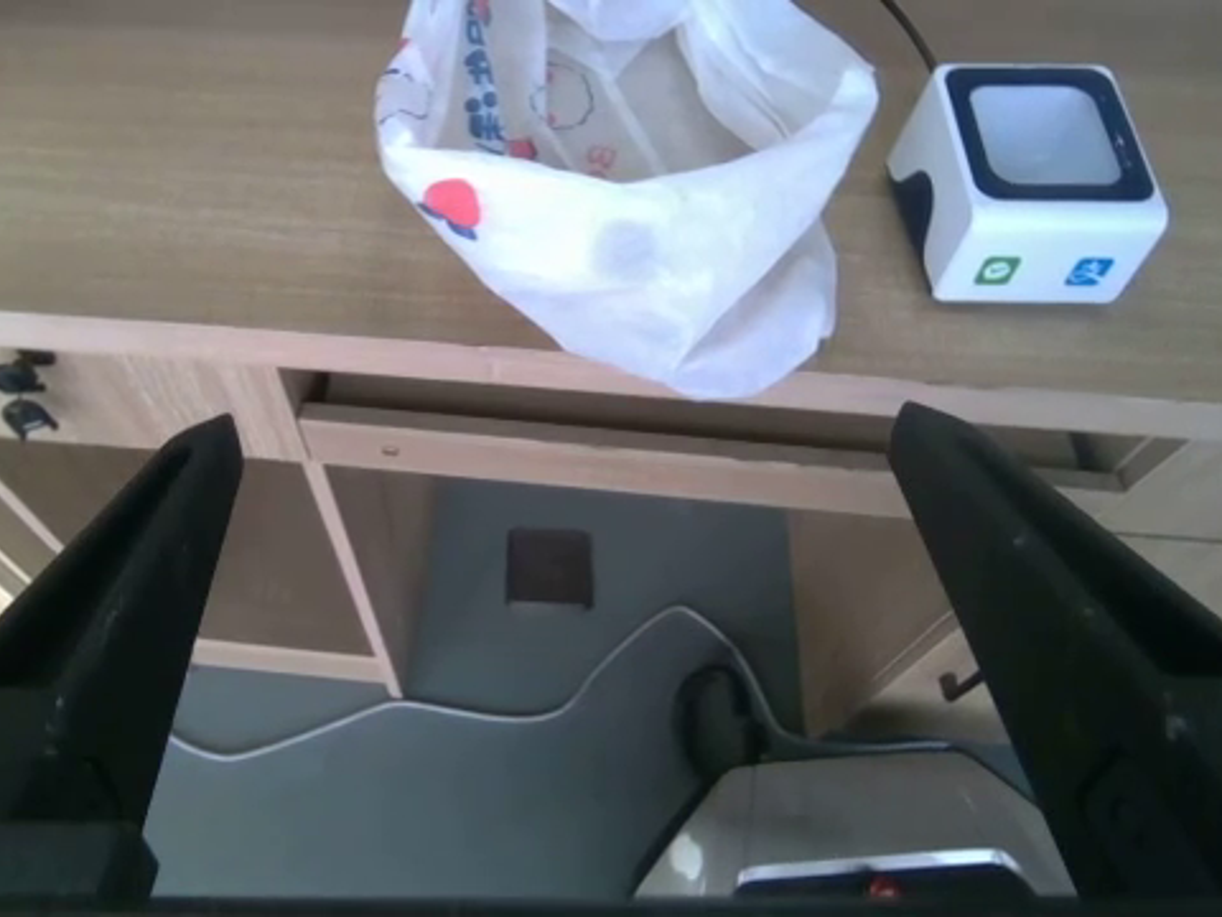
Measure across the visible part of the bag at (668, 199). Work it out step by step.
Actual size ≈ 19.8 cm
Edges: (406, 199), (828, 199)
Size in pixels = 828 - 406 = 422 px
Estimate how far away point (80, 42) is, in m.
0.584
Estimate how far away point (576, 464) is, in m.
0.540
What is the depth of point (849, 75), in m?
0.423
